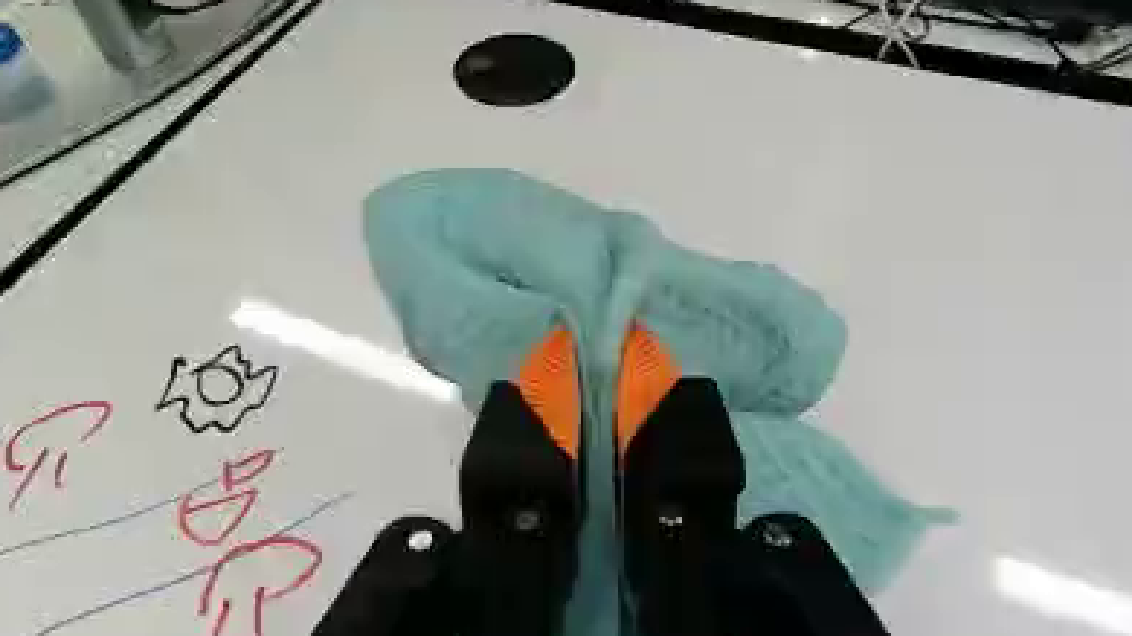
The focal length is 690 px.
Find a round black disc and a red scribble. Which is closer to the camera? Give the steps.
Round black disc: at (503, 71), depth ≈ 51.2 cm
Red scribble: at (248, 469), depth ≈ 31.3 cm
Compare the depths: 31.3 < 51.2
Closer to the camera: red scribble
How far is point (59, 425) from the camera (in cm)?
32.6
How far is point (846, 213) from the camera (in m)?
0.417
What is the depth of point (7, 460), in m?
0.315
